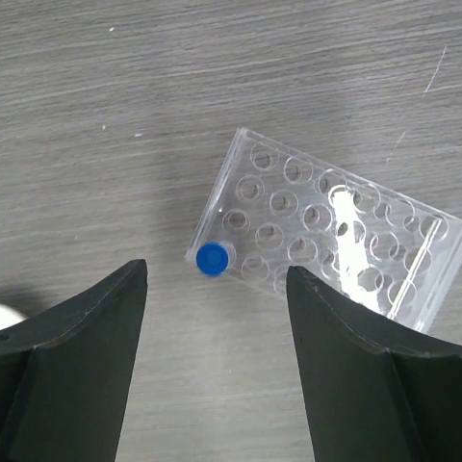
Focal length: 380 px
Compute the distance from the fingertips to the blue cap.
8 millimeters

